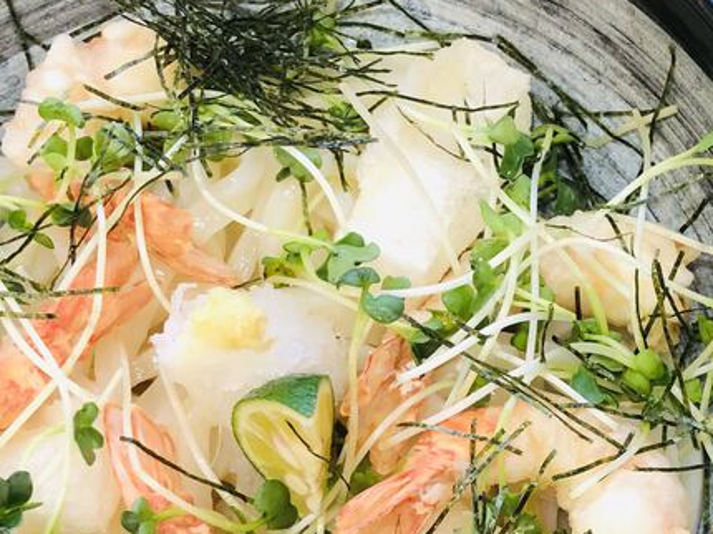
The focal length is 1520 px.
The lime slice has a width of 1.8 centimeters.
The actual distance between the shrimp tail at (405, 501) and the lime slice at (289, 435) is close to 2.4 centimeters.
